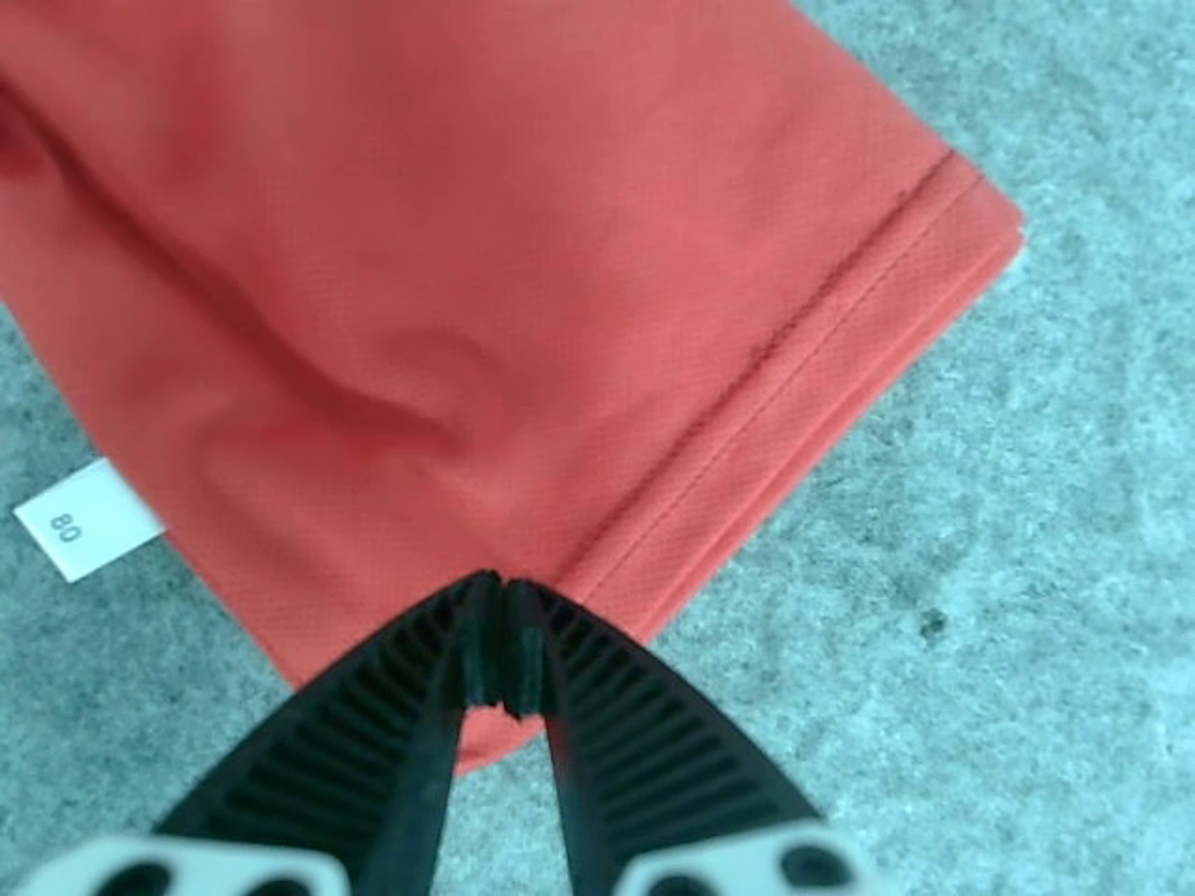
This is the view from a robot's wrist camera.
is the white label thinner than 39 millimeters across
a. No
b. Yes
b
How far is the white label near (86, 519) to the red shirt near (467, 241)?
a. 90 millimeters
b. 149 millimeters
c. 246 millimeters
a
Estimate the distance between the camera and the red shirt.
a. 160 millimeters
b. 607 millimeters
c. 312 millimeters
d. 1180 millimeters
a
